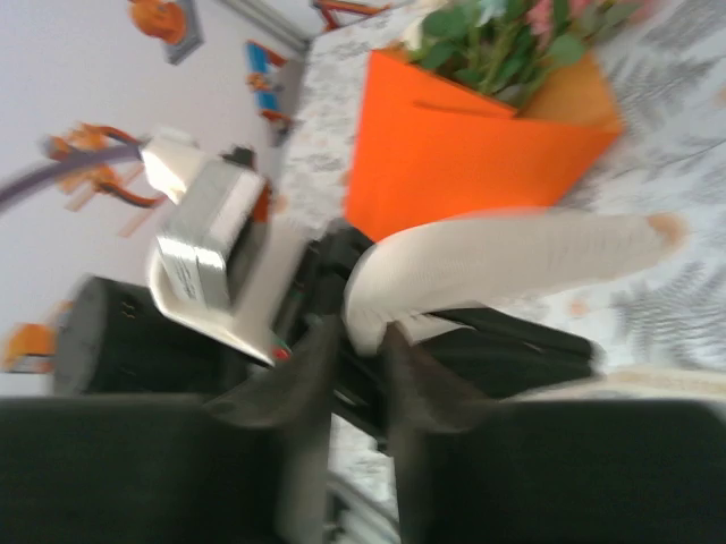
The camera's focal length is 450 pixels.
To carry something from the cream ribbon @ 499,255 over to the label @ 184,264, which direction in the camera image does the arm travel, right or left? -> left
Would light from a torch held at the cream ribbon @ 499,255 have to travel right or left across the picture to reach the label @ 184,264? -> left
